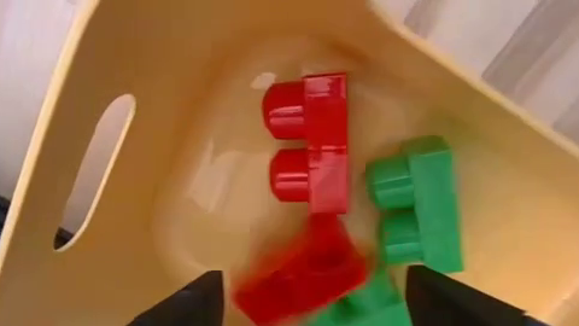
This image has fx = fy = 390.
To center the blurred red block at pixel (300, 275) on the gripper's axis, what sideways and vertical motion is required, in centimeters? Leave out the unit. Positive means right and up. [0.4, -4.0]
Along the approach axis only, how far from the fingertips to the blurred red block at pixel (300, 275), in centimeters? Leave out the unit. 8.3
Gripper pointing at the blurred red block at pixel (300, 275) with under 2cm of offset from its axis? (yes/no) no
